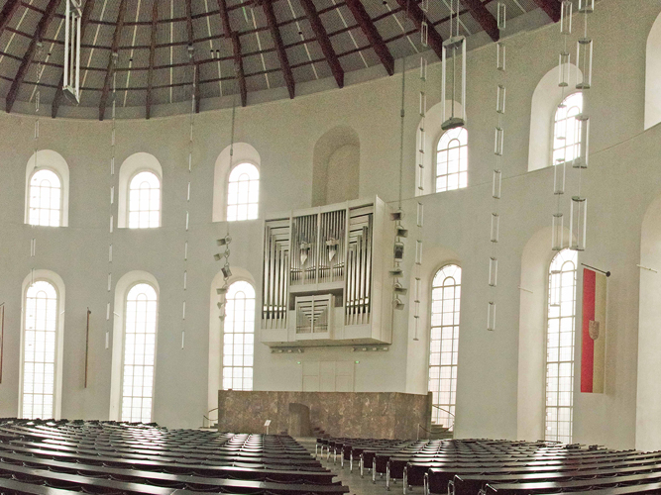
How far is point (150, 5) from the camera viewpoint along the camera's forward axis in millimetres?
27275

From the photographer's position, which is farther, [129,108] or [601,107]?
[129,108]

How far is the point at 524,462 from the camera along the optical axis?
12.4 m

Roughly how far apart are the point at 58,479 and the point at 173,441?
765 centimetres

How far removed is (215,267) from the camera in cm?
2957

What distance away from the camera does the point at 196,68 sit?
29.5m

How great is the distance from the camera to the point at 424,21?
976 inches

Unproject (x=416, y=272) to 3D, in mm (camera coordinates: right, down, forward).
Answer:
(2425, 711, 25545)

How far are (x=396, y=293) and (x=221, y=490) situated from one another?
673 inches

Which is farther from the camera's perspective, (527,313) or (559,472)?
(527,313)

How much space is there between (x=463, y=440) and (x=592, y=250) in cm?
537

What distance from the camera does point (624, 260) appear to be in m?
20.0

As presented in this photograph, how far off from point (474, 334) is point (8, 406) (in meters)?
15.1

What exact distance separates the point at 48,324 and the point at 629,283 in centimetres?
1920

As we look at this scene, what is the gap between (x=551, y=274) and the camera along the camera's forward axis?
23354 millimetres

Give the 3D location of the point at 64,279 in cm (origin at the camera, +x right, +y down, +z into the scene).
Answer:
(-893, 108, 3025)

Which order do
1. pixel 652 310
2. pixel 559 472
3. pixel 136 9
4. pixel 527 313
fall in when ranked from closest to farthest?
pixel 559 472 → pixel 652 310 → pixel 527 313 → pixel 136 9

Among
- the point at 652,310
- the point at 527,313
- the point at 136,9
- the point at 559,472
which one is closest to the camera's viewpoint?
the point at 559,472

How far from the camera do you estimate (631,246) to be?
1983 cm

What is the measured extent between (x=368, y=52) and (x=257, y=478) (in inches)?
780

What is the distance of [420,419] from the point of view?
24.0 meters

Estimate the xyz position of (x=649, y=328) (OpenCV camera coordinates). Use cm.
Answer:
(677, 171, 1936)

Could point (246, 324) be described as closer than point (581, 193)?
No
